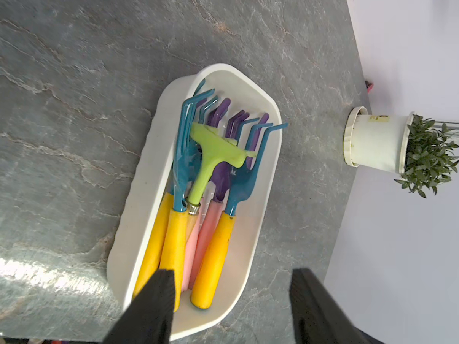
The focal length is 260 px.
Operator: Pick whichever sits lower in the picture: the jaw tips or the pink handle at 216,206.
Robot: the jaw tips
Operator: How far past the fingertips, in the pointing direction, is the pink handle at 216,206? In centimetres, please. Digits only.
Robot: 17.7
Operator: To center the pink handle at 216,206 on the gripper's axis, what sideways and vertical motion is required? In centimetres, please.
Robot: 1.4 to the left / 12.0 down
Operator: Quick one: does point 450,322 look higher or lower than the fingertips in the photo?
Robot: lower
